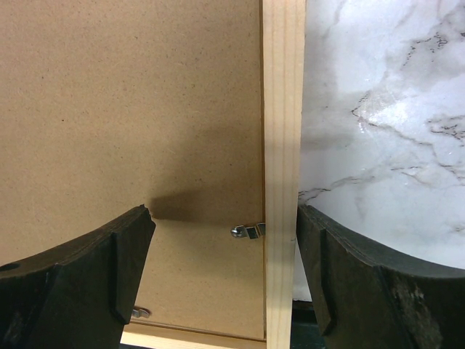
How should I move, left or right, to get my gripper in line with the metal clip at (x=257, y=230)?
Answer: Right
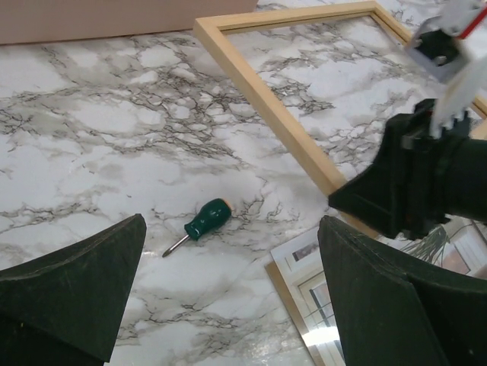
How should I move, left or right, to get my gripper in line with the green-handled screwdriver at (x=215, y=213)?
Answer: Left
